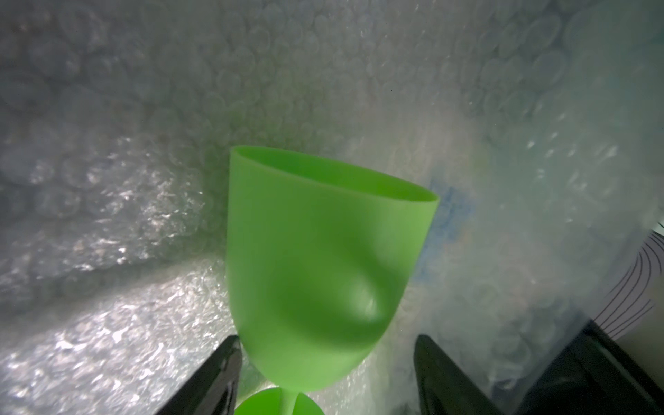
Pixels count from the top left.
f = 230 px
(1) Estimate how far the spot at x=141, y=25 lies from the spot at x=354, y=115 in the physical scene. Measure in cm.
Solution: around 11.0 centimetres
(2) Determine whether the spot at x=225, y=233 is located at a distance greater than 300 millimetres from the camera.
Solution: nope
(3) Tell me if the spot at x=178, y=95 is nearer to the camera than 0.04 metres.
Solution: nope
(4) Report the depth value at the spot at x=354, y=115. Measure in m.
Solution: around 0.153 metres
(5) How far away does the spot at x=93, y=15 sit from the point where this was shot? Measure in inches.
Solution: around 2.6 inches
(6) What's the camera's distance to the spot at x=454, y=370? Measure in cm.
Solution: around 7.3 centimetres
